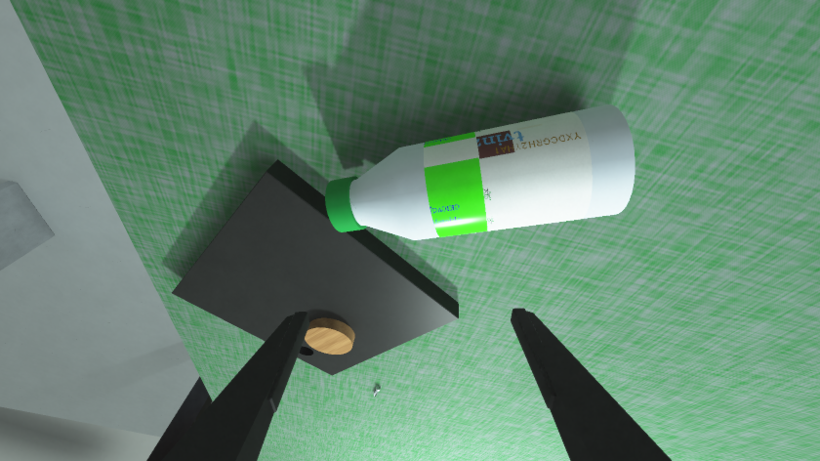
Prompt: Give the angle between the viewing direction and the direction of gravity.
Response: approximately 39°

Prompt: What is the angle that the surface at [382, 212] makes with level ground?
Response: approximately 26°

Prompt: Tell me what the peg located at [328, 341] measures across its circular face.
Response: approximately 4 centimeters

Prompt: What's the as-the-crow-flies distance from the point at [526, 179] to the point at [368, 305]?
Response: approximately 16 centimeters

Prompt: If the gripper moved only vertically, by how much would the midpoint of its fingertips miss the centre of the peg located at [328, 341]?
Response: approximately 16 centimeters

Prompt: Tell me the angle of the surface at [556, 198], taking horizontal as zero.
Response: approximately 2°

